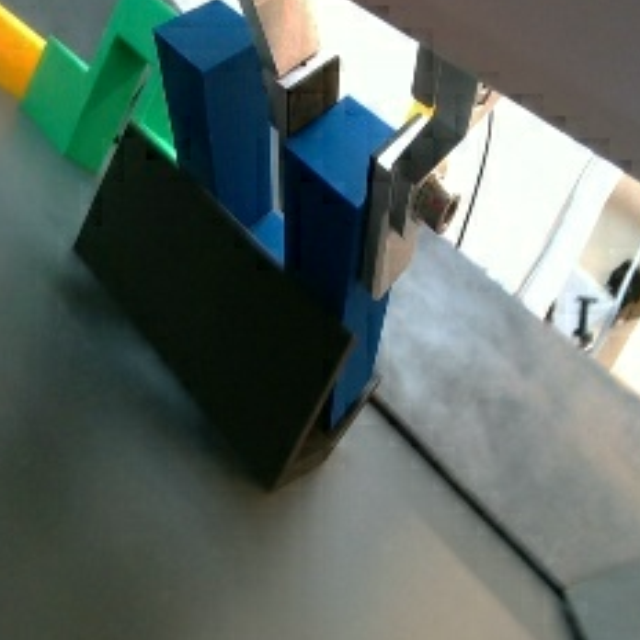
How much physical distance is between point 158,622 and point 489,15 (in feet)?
0.320

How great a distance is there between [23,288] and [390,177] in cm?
11.6

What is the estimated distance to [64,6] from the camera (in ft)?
1.407

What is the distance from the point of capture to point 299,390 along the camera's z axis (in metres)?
0.145

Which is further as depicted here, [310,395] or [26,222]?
[26,222]

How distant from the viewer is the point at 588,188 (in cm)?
50.9

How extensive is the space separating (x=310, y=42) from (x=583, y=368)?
410 millimetres

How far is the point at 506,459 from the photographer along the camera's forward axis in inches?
14.16

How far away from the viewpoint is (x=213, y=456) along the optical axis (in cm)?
13.8

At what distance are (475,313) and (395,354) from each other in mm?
103

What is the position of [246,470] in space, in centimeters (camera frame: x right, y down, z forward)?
(-2.5, 3.8, 14.6)

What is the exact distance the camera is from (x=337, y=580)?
0.134 m

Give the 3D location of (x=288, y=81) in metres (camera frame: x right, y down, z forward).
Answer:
(-0.009, -0.051, 0.123)

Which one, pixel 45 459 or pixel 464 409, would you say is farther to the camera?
pixel 464 409

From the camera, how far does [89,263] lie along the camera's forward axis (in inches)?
7.05

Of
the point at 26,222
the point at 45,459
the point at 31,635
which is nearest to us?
the point at 31,635

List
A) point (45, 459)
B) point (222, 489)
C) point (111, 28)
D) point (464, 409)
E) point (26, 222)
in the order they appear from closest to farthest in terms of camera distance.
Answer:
1. point (45, 459)
2. point (222, 489)
3. point (26, 222)
4. point (111, 28)
5. point (464, 409)

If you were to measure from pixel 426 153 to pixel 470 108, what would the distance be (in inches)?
0.55

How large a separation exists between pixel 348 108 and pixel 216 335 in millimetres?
74

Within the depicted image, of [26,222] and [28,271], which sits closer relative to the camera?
[28,271]

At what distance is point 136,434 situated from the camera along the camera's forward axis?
0.392 feet

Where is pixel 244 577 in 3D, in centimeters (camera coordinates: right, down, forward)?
(-1.9, 4.8, 10.6)

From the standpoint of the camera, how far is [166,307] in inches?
6.47
